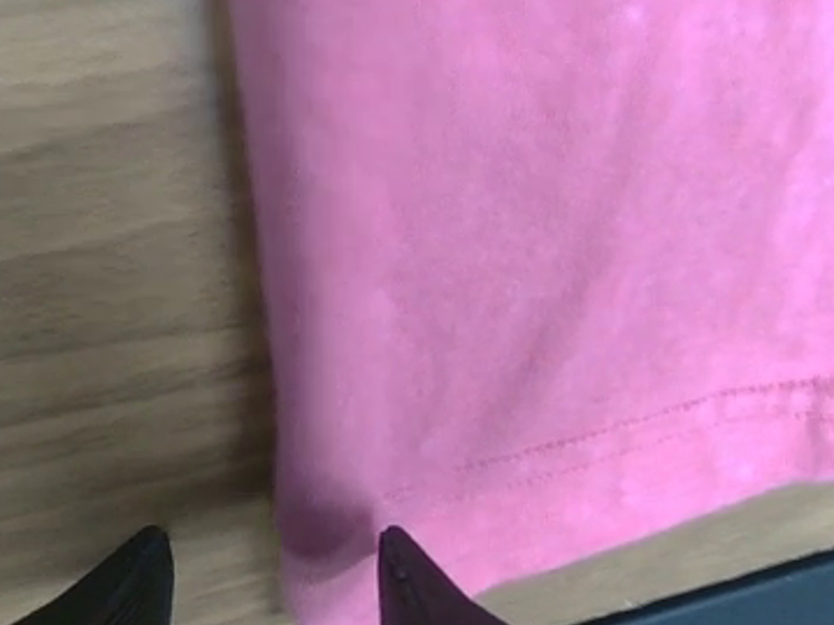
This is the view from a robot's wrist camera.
The approach depth from the fingertips to the pink cloth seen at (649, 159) is about three centimetres.
Aligning the TCP with the pink cloth requires a shift to the right.
